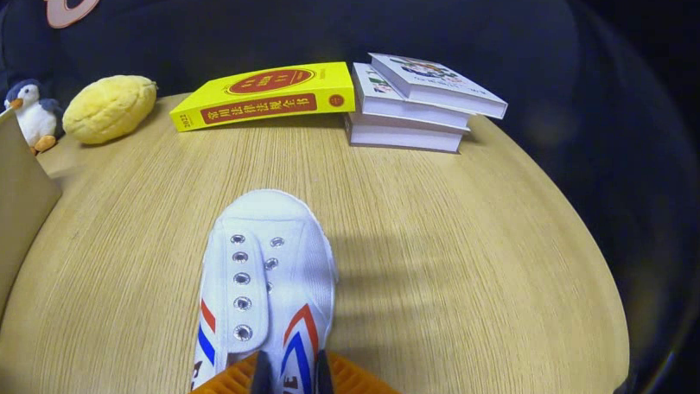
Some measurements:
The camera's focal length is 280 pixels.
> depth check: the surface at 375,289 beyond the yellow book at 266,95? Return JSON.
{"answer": false}
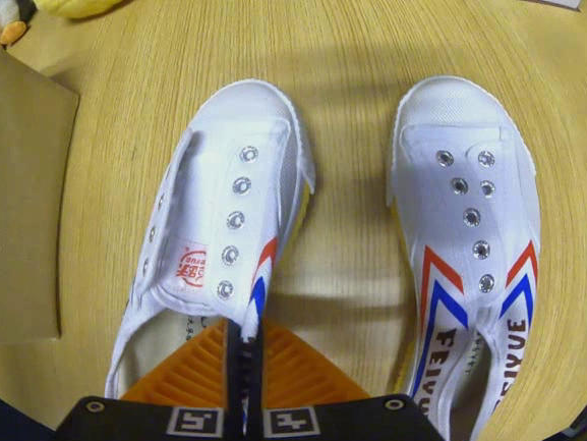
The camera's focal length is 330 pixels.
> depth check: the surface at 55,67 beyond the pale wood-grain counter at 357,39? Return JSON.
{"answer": true}
